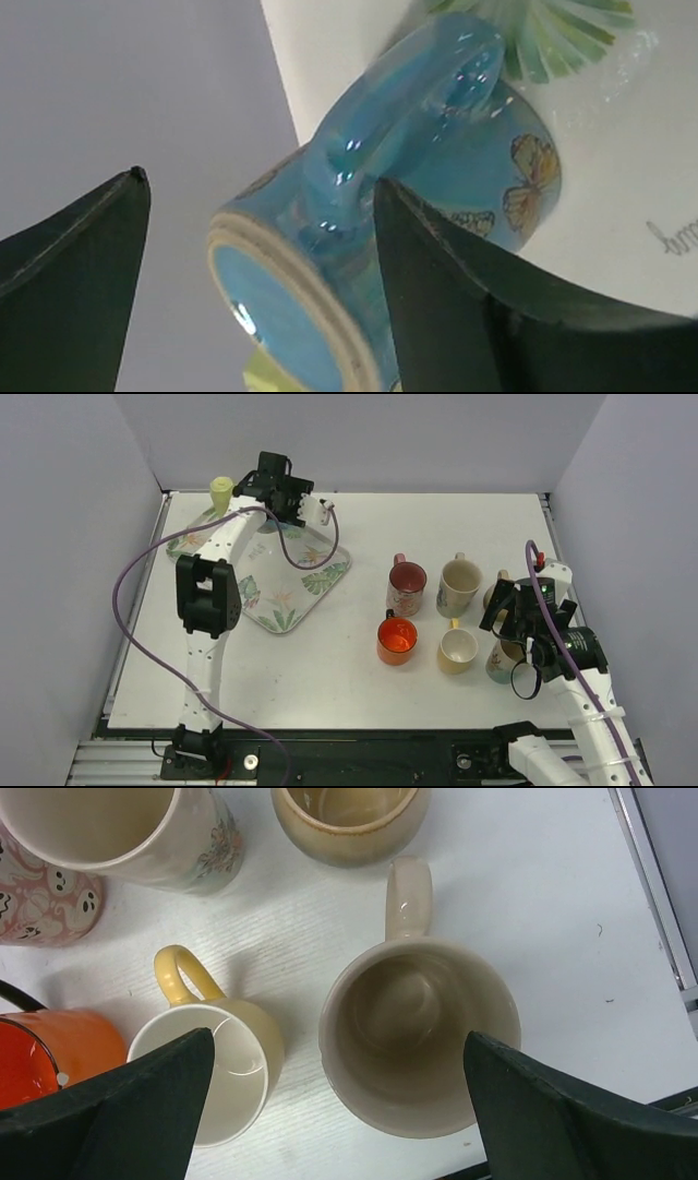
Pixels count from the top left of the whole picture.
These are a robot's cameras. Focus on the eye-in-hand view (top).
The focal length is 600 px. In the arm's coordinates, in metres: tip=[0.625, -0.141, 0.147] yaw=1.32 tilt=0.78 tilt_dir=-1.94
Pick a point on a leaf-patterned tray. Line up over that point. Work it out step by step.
Leaf-patterned tray: pixel (647, 131)
Going straight down, the gripper lands at: (357, 113)
Offset right in the picture: about 0.059 m
Offset up in the picture: about -0.023 m
Picture right, in the arm's axes = (cos(yaw), sin(yaw)) = (cos(1.32), sin(1.32)) = (0.248, 0.969)
Picture up, in the arm's axes = (-sin(yaw), cos(yaw)) = (-0.969, 0.248)
Move = offset right * picture right + offset up * picture up = 0.059 * (0.248, 0.969) + (-0.023) * (-0.969, 0.248) = (0.037, 0.051) m
Target = tip + move = (0.625, -0.141) + (0.037, 0.051) = (0.662, -0.090) m
Length of the move = sqrt(0.037^2 + 0.051^2) = 0.063 m
Lined up already (within 0.02 m)? 0.063 >= 0.02, so no
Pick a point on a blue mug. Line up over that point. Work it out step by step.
Blue mug: pixel (418, 175)
Going straight down, the gripper lands at: (357, 113)
Offset right in the picture: about 0.014 m
Offset up in the picture: about -0.030 m
Picture right, in the arm's axes = (cos(yaw), sin(yaw)) = (cos(1.32), sin(1.32)) = (0.248, 0.969)
Picture up, in the arm's axes = (-sin(yaw), cos(yaw)) = (-0.969, 0.248)
Move = offset right * picture right + offset up * picture up = 0.014 * (0.248, 0.969) + (-0.030) * (-0.969, 0.248) = (0.033, 0.006) m
Target = tip + move = (0.625, -0.141) + (0.033, 0.006) = (0.658, -0.135) m
Length of the move = sqrt(0.033^2 + 0.006^2) = 0.034 m
Lined up already (within 0.02 m)? 0.034 >= 0.02, so no
